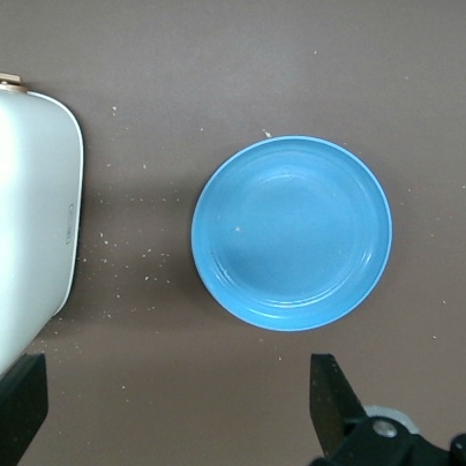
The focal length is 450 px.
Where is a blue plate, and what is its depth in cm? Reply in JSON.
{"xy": [292, 224], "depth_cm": 45.9}
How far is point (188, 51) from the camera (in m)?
0.438
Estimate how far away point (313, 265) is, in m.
0.465
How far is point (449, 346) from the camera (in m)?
0.490
